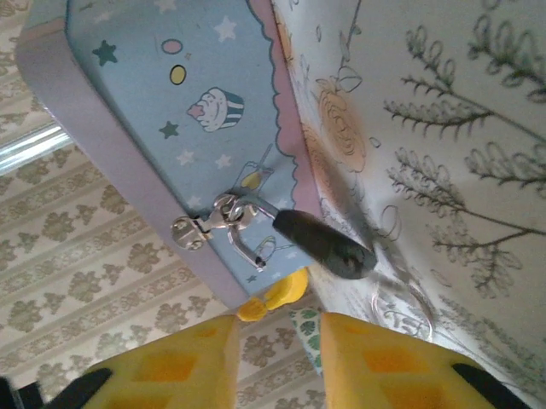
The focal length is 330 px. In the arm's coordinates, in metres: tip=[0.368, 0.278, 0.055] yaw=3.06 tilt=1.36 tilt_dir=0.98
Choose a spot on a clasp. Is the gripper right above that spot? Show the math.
Clasp: pixel (200, 226)
Spot straight below the gripper: (413, 267)
Offset right in the picture: about -0.042 m
Offset up in the picture: about -0.050 m (measured parallel to the ground, though from here the point appears above the landing spot)
Picture right, in the arm's axes = (cos(yaw), sin(yaw)) = (cos(3.06), sin(3.06)) = (-0.997, 0.082)
Picture up, in the arm's axes = (-sin(yaw), cos(yaw)) = (-0.082, -0.997)
Move = offset right * picture right + offset up * picture up = -0.042 * (-0.997, 0.082) + (-0.050) * (-0.082, -0.997) = (0.046, 0.046) m
Goal = tip + move = (0.368, 0.278) + (0.046, 0.046) = (0.414, 0.324) m
Length of the move = sqrt(0.046^2 + 0.046^2) = 0.065 m
Lined up (within 0.02 m)? 0.065 >= 0.02, so no
